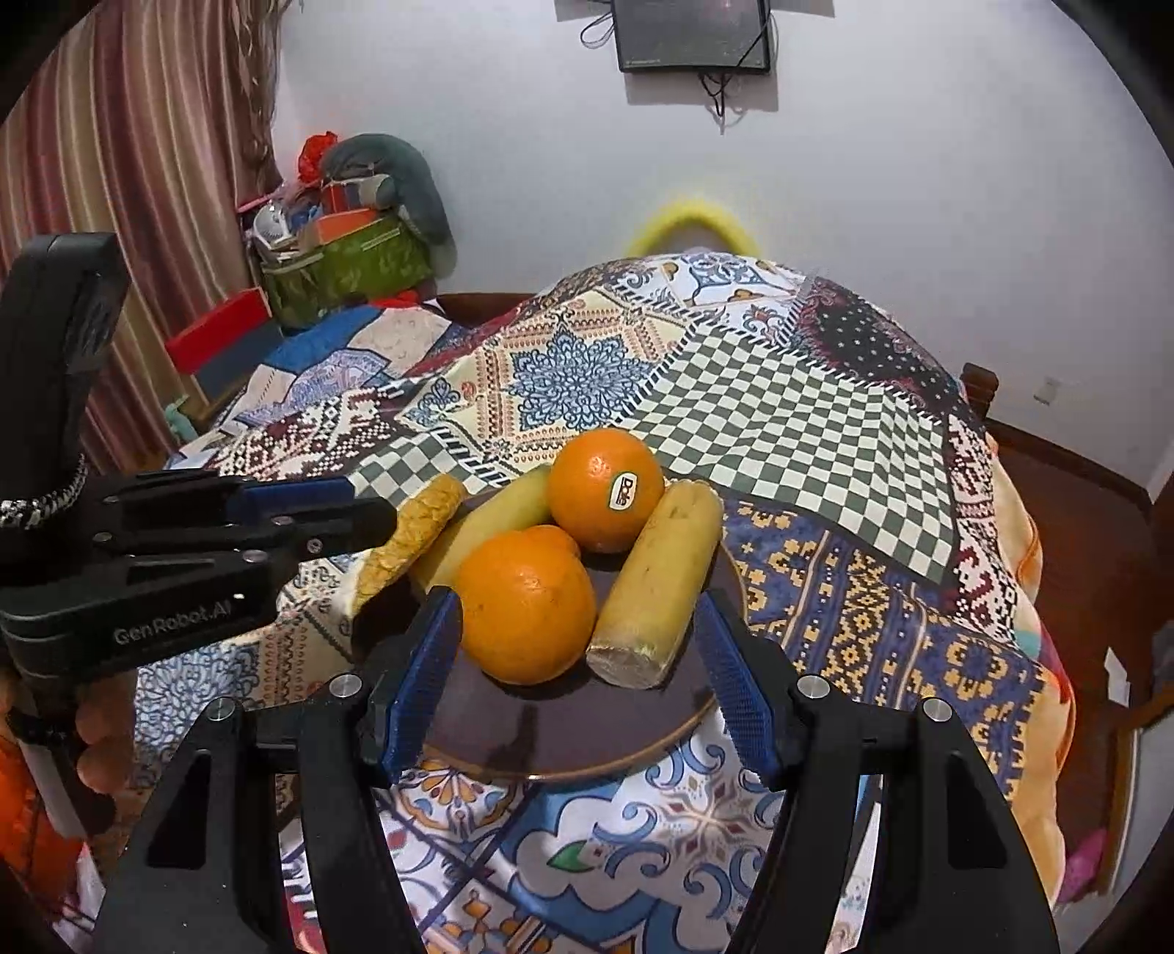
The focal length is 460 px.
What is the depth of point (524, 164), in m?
1.173
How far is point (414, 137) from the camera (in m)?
1.196
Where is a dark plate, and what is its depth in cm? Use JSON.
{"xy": [572, 726], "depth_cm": 16.7}
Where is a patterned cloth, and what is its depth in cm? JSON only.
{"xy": [853, 475], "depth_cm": 26.3}
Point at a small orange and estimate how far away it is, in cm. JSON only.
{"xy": [605, 488], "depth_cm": 21.9}
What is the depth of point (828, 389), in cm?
35.2
